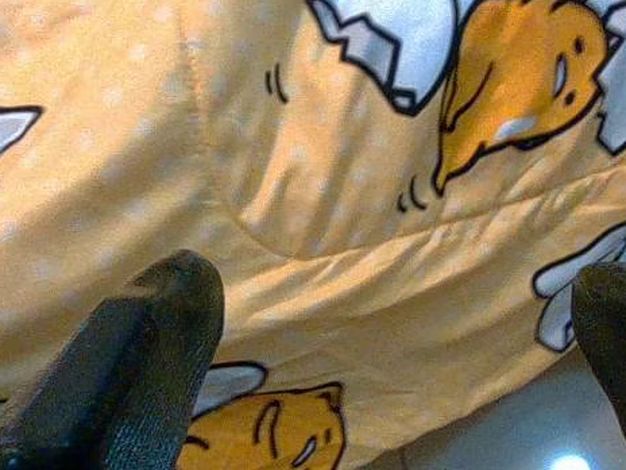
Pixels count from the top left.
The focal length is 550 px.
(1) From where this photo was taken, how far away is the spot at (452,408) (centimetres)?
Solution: Roughly 47.6 cm.
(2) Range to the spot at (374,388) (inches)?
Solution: Roughly 16.8 in.
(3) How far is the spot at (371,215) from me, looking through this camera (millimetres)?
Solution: Roughly 348 mm.
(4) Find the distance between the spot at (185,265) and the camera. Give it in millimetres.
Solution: Roughly 97 mm.
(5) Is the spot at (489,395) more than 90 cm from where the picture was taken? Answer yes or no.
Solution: No.
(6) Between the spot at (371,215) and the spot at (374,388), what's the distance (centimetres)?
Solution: Roughly 15.3 cm.
